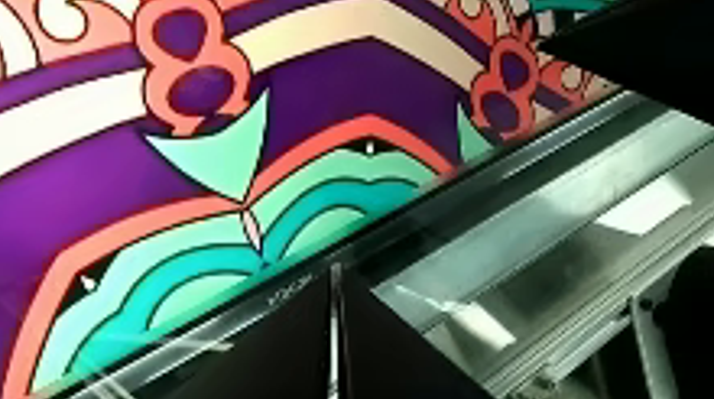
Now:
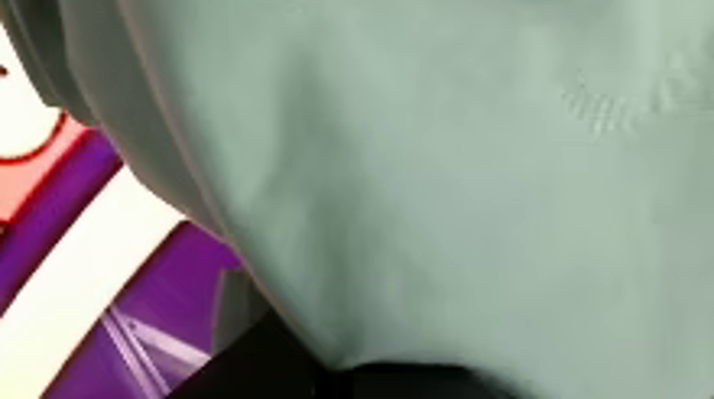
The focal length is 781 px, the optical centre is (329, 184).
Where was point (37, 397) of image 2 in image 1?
out of view
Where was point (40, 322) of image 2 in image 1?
out of view
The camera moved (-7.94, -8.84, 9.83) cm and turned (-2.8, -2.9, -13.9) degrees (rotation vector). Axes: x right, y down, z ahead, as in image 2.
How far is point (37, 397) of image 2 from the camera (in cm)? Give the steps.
Same point in image 1: out of view, so can't triangulate
Estimated depth ≈ 21.0 cm
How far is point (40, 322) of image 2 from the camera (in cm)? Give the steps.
Same point in image 1: out of view, so can't triangulate
Estimated depth ≈ 20.5 cm
